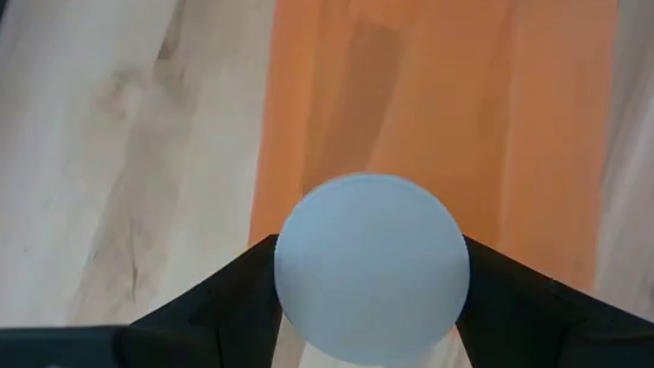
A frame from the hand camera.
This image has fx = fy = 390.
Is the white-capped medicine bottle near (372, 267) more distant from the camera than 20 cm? No.
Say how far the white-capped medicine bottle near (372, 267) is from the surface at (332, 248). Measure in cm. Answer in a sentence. The Euclidean distance from the white-capped medicine bottle near (372, 267) to the surface at (332, 248) measures 1 cm.
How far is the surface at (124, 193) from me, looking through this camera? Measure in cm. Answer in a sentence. In this image, the depth of the surface at (124, 193) is roughly 22 cm.
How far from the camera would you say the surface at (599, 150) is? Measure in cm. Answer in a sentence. The camera sees the surface at (599, 150) at a depth of 21 cm.
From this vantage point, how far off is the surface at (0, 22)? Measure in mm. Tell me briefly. The surface at (0, 22) sits 226 mm from the camera.
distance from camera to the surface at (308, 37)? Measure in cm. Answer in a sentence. In camera coordinates, the surface at (308, 37) has a depth of 22 cm.
